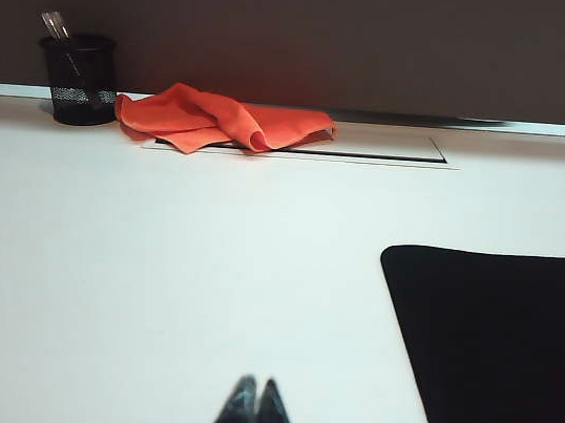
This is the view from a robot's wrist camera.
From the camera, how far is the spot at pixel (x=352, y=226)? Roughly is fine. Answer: Approx. 46 cm
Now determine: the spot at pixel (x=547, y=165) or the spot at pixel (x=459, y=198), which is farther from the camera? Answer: The spot at pixel (x=547, y=165)
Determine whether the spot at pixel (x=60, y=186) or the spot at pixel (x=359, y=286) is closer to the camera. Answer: The spot at pixel (x=359, y=286)
